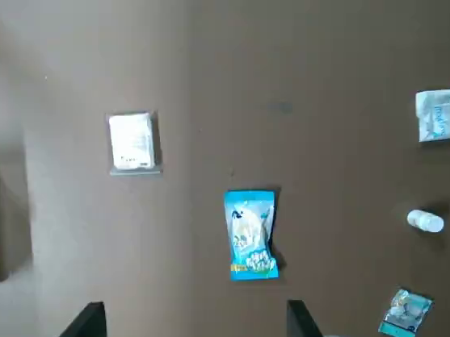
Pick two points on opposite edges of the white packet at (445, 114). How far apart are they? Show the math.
Physical size ≈ 8.7 cm
Endpoints: (443, 89), (448, 137)
Apparent size = √((448 - 443)² + (137 - 89)²) = 48 px
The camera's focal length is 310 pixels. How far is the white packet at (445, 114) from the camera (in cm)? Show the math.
Distance = focal length × physical size / apparent size = 310 × 8.7 / 48 = 56.2 cm
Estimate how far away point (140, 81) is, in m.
0.570
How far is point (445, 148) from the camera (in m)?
0.581
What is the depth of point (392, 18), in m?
0.551
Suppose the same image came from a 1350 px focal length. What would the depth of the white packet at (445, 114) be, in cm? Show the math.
Distance = focal length × physical size / apparent size = 1350 × 8.7 / 48 = 244.7 cm
